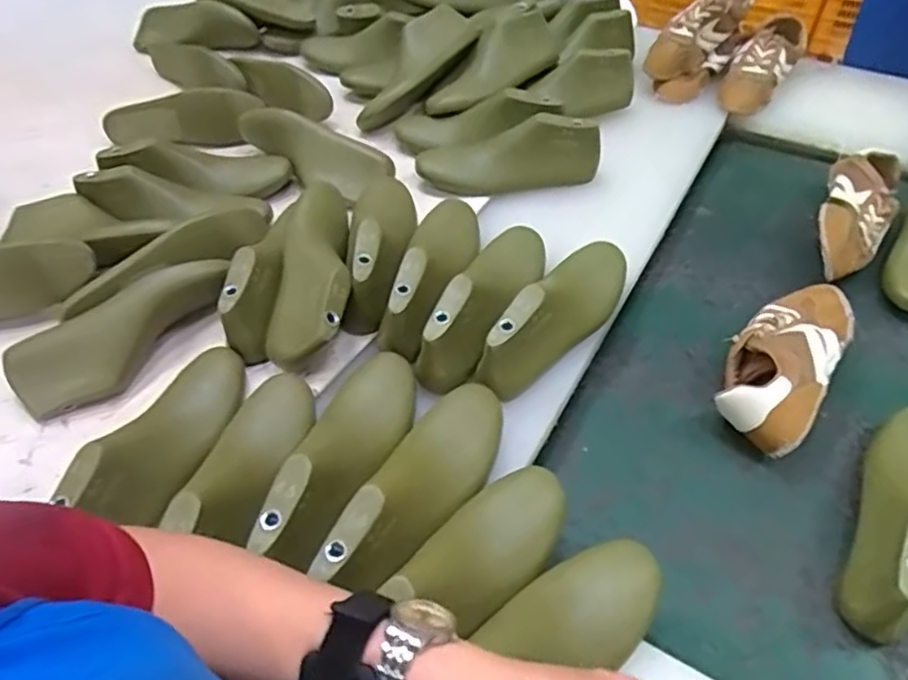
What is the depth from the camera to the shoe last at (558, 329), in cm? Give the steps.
Edge pixels: (472, 380), (624, 255)
Physical size across the line of sight ~ 20.9 cm
Size in the image = sqrt((624 - 472)**2 + (380 - 255)**2) = 197 px
Focal length ~ 640 px
Depth = focal length * physical size / size in the image = 640 * 20.9 / 197 = 67.9 cm
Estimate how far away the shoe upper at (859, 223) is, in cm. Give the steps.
Edge pixels: (857, 152), (855, 272)
Physical size across the line of sight ~ 15.9 cm
Size in the image = sqrt((857 - 855)**2 + (272 - 152)**2) = 120 px
Depth = focal length * physical size / size in the image = 640 * 15.9 / 120 = 84.8 cm
